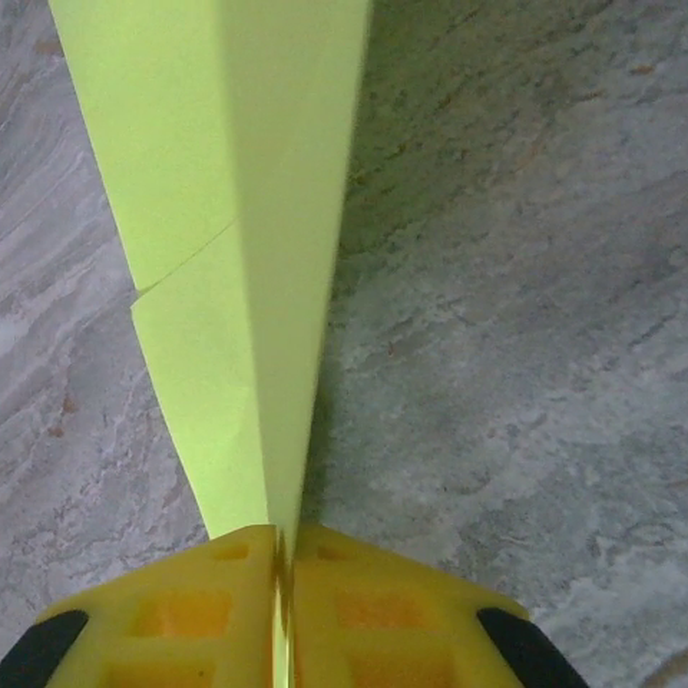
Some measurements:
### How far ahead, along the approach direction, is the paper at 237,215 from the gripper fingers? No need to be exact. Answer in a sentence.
The forward offset of the paper at 237,215 from the gripper's fingertips along the gripper's axis is 4 centimetres.

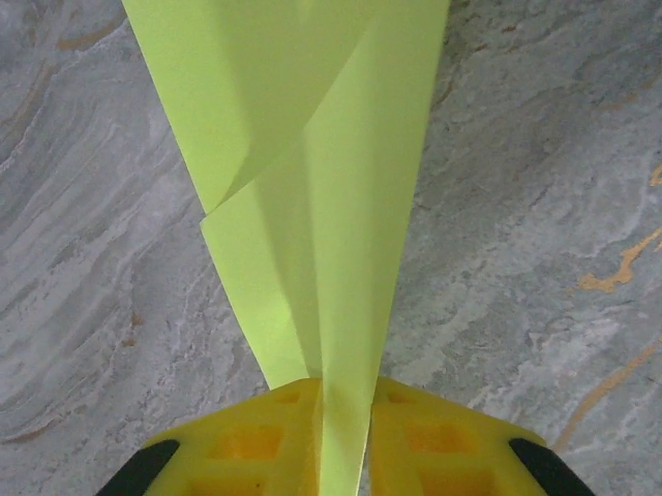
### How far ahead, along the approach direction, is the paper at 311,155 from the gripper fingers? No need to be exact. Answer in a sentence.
The forward offset of the paper at 311,155 from the gripper's fingertips along the gripper's axis is 3 centimetres.

